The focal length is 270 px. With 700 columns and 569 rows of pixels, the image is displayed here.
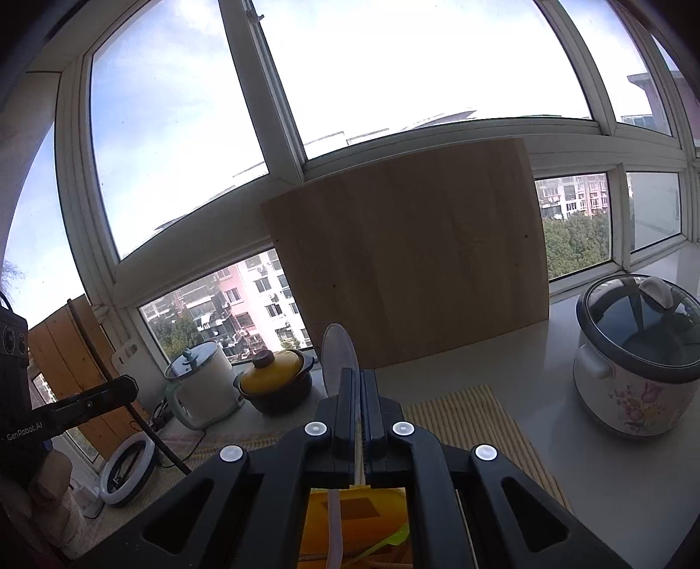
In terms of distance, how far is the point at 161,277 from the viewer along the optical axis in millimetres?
590

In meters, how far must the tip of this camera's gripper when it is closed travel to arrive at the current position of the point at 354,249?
0.398

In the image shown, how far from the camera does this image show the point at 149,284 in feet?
1.968

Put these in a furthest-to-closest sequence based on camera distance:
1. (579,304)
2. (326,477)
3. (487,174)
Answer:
(487,174)
(579,304)
(326,477)

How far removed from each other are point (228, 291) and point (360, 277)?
377 mm

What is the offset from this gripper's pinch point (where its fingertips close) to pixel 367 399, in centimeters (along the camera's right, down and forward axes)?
(0.5, 0.0, -3.1)

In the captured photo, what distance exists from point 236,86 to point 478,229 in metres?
0.628

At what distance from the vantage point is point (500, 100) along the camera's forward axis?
1.441ft

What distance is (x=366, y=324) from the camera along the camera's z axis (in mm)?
555

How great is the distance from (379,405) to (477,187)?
0.487 metres

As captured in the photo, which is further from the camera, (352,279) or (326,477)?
(352,279)

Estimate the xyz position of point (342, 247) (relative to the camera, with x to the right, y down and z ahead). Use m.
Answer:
(-0.018, -0.107, 0.502)

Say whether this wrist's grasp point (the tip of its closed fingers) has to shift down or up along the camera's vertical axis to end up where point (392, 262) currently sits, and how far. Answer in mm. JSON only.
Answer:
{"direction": "up", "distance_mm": 116}

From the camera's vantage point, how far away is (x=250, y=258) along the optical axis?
0.628 metres

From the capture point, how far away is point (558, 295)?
22.34 inches

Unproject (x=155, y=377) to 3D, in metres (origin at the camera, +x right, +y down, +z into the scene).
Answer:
(-0.666, 0.245, 0.708)

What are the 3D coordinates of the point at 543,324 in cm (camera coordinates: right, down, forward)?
(43.8, 4.7, 50.3)

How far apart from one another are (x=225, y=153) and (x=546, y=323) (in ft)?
2.733

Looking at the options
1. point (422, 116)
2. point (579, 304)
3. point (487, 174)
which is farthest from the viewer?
point (422, 116)

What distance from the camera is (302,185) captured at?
1.534ft

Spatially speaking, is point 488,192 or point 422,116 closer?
point 488,192

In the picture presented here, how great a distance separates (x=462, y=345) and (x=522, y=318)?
15.6cm

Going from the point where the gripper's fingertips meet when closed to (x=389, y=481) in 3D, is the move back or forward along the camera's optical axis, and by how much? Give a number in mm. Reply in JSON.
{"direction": "back", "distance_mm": 64}

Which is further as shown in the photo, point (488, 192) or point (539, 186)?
point (539, 186)

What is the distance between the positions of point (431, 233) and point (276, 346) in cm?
50.6

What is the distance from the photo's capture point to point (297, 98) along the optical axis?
1.548 feet

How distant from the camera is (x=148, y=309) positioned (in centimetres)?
70.5
